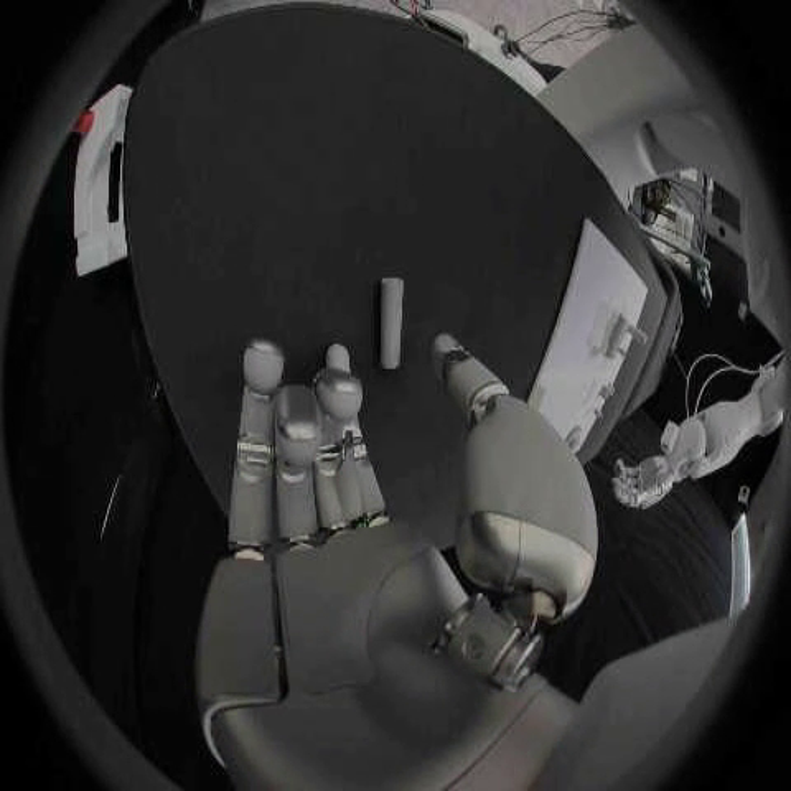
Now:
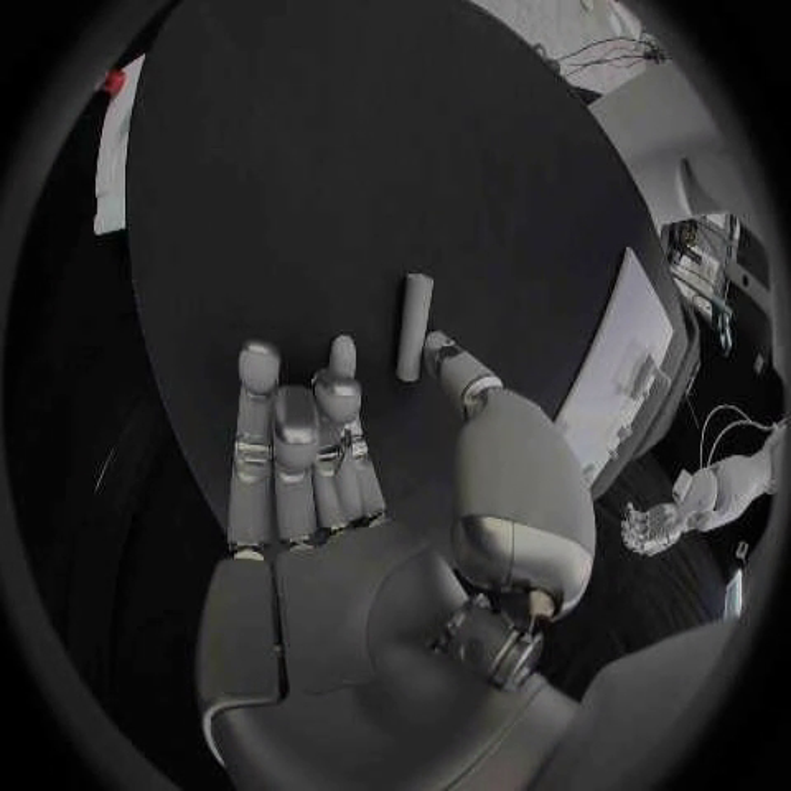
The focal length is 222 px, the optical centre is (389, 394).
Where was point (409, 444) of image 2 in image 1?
[398, 422]
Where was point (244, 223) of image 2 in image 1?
[239, 248]
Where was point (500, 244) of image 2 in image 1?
[462, 237]
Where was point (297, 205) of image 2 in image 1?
[284, 228]
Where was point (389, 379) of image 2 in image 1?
[376, 370]
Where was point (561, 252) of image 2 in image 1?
[521, 235]
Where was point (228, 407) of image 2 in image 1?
[234, 412]
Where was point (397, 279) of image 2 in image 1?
[373, 282]
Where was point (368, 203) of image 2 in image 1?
[344, 219]
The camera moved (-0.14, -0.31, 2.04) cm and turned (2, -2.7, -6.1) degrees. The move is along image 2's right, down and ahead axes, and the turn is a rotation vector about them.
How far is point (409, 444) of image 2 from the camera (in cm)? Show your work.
In image 1: (398, 422)
Lens distortion: too large to triangulate
Depth: about 16.8 cm
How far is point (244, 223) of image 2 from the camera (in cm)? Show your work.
In image 1: (239, 248)
Lens distortion: too large to triangulate
Depth: about 7.9 cm
